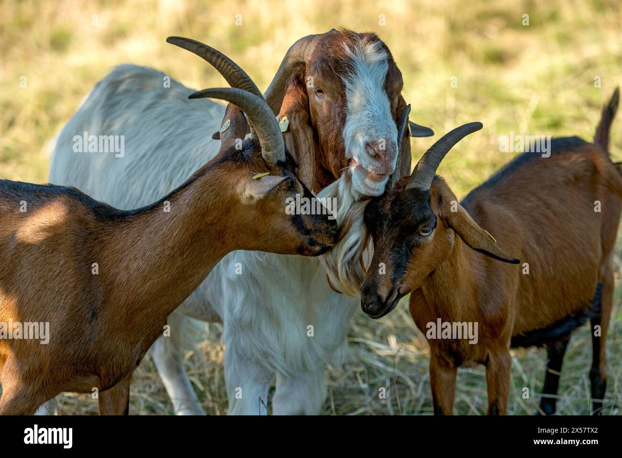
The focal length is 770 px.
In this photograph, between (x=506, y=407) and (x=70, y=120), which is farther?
(x=70, y=120)

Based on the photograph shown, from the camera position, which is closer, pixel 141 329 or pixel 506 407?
pixel 141 329

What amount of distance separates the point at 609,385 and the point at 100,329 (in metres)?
3.57

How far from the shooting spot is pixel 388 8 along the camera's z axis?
1156 centimetres

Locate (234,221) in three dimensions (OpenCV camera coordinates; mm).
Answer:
(-327, -33, 3293)

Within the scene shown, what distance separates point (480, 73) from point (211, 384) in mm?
6017

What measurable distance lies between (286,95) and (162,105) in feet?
5.53

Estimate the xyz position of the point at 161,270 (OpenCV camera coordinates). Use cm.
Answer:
(-64, 18, 333)

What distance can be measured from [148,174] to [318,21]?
22.9ft

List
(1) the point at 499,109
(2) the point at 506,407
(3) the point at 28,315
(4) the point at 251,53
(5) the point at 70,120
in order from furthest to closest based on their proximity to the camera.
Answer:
1. (4) the point at 251,53
2. (1) the point at 499,109
3. (5) the point at 70,120
4. (2) the point at 506,407
5. (3) the point at 28,315

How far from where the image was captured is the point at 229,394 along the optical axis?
413 centimetres

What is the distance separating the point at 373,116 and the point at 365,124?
63 mm

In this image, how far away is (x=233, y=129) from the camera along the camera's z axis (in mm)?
3557

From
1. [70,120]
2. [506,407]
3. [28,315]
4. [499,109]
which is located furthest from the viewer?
[499,109]

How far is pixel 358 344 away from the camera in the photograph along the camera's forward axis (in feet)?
19.6

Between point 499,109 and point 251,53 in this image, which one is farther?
point 251,53

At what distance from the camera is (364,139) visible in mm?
3332

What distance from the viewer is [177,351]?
208 inches

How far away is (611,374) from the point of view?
532 centimetres

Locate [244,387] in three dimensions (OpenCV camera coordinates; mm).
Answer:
(-349, 837, 4078)

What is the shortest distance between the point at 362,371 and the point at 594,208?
201 cm

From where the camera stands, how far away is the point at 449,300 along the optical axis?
3844mm
